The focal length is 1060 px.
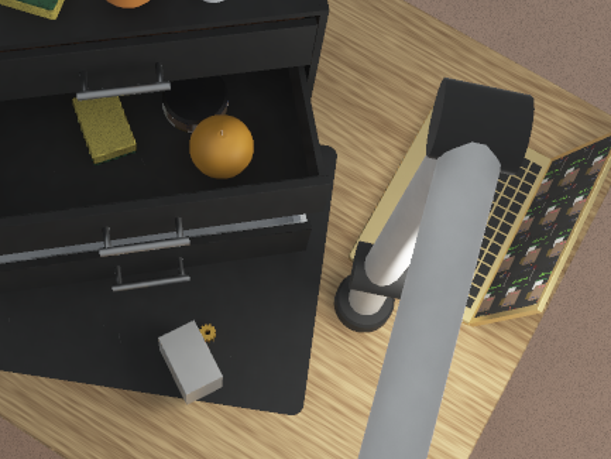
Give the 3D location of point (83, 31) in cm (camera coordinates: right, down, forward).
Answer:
(-24.8, -22.1, 117.6)

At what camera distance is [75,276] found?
149.3 cm

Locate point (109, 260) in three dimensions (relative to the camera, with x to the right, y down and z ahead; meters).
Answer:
(-0.269, 0.043, 1.456)

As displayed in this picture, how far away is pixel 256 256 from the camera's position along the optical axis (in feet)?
5.099

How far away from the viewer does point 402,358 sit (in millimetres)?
796

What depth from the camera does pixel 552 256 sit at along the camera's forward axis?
1.438 metres

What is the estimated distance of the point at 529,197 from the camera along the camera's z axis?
163.2cm

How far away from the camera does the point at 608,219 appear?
95.02 inches

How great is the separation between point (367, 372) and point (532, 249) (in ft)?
0.961

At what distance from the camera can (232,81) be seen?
1410mm

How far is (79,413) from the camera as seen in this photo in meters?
1.475

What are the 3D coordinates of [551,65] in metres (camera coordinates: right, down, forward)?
(0.588, -0.392, 2.536)

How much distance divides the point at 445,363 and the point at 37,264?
2.575ft

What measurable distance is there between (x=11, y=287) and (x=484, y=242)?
694 mm

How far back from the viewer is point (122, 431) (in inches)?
57.94

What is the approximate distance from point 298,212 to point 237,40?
0.246 meters
